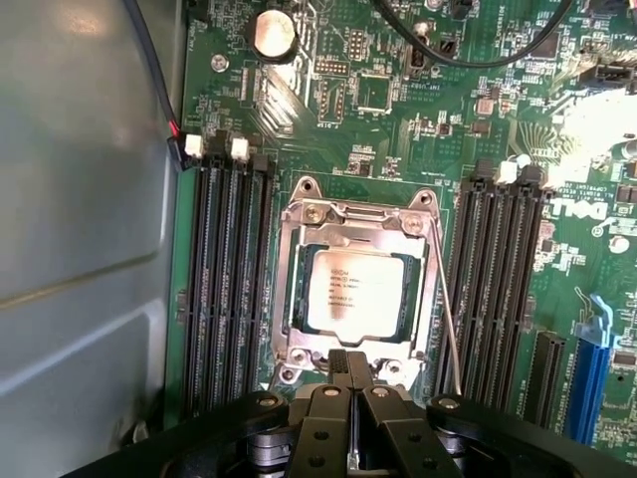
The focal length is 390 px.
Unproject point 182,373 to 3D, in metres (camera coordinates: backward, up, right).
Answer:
(-0.201, -0.067, -0.070)

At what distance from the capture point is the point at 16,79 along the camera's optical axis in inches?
3.74

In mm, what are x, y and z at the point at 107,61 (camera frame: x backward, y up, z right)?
(-130, 61, -70)

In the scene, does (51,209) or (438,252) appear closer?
(51,209)

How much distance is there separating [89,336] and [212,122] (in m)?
0.11

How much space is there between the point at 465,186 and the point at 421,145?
2.8cm

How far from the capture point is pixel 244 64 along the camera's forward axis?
0.18m

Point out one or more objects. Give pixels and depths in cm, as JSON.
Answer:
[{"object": "motherboard", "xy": [398, 90], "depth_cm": 18.1}, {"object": "cpu", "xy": [356, 288], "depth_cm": 18.4}]

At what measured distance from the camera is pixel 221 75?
0.18 metres

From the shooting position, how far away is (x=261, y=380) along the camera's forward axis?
200 mm

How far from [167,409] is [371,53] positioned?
8.08 inches

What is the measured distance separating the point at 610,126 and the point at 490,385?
134 millimetres

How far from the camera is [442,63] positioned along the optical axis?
0.17 m

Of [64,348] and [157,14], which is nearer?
[64,348]

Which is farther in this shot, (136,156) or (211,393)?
(211,393)

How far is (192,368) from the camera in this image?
0.20 meters

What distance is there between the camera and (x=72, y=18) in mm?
111

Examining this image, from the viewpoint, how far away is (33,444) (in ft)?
0.40
